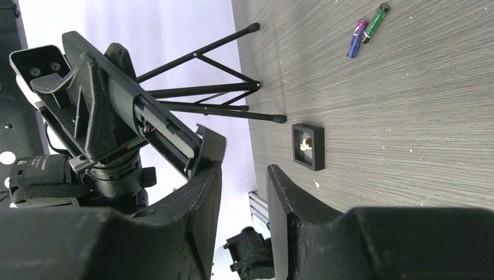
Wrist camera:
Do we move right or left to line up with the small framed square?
right

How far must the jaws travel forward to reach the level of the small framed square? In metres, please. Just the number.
0.194

